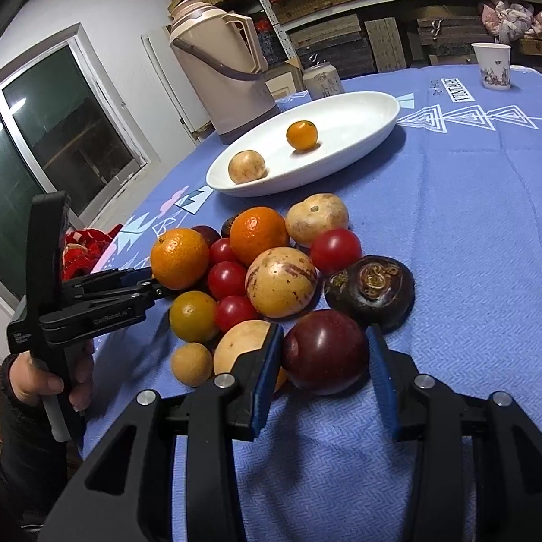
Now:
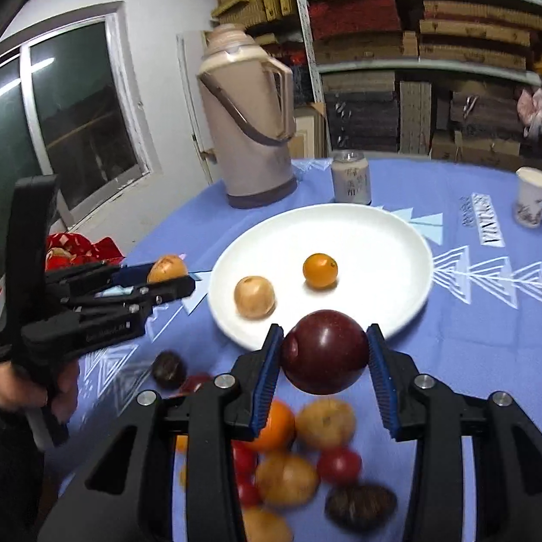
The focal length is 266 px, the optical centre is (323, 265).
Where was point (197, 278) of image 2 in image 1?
[199, 193]
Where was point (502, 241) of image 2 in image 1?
[473, 98]
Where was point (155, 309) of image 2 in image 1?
[164, 226]
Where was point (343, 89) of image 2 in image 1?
[312, 41]
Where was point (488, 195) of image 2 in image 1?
[456, 78]
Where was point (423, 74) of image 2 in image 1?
[384, 11]
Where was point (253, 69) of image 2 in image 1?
[217, 24]
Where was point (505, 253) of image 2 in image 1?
[477, 103]
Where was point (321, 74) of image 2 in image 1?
[287, 32]
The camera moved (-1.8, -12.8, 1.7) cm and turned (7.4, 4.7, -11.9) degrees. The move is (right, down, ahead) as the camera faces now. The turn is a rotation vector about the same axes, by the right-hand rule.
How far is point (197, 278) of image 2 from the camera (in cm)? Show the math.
In image 1: (199, 193)
Lens distortion: too large to triangulate
Estimated depth ≈ 35.8 cm
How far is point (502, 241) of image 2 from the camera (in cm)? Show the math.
In image 1: (473, 98)
Lens distortion: too large to triangulate
Estimated depth ≈ 32.7 cm
